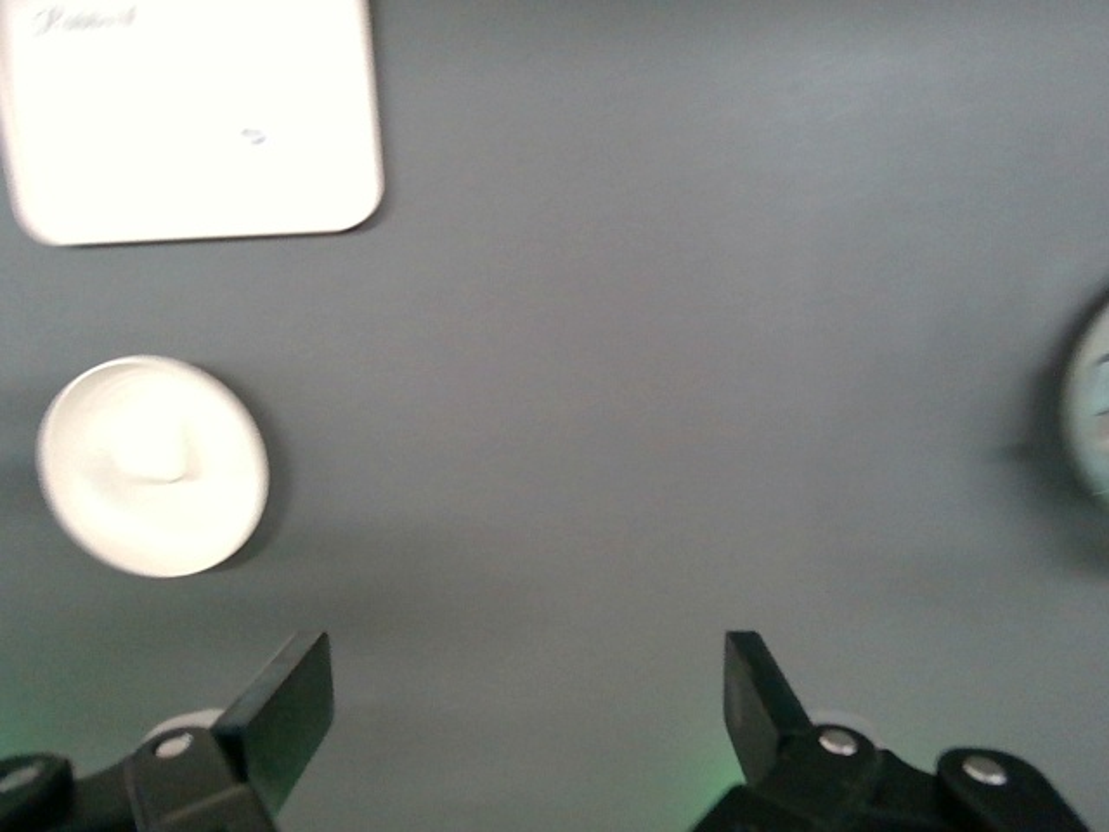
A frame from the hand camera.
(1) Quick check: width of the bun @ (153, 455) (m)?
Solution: Approximately 0.20 m.
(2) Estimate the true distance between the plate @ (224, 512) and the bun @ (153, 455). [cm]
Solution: Approximately 8 cm.
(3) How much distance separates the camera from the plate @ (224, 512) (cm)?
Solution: Approximately 61 cm.
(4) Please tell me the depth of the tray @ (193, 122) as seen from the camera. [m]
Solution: Approximately 0.55 m.
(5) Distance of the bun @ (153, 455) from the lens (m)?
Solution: Approximately 0.60 m.
